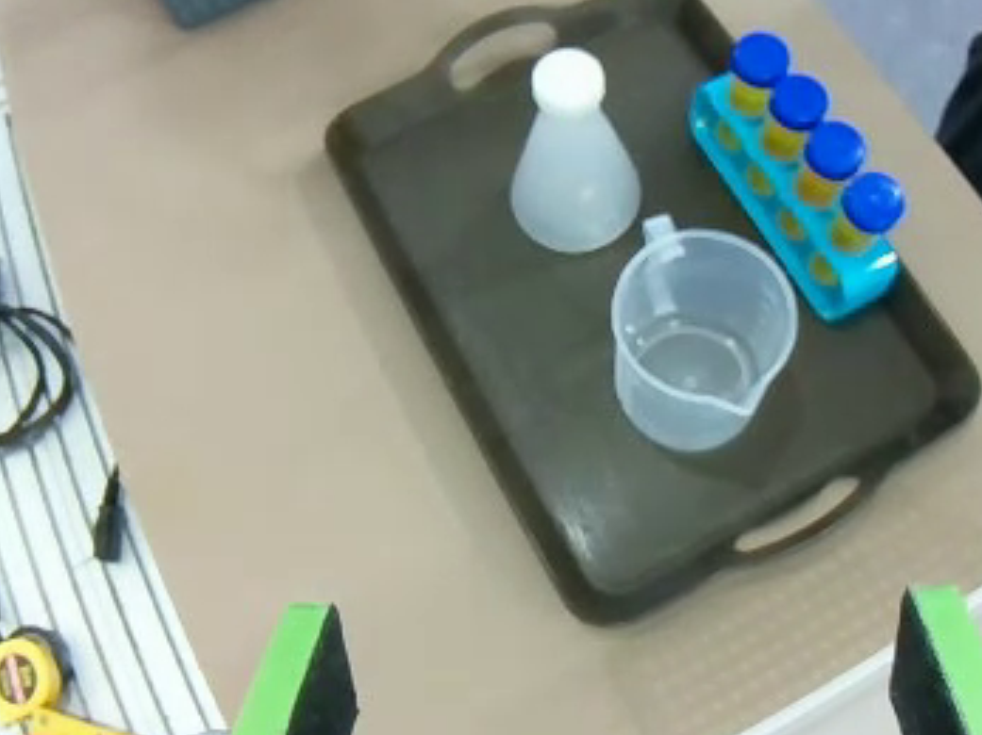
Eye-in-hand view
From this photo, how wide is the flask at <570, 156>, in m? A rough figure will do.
0.07

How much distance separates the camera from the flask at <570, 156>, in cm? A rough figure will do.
59

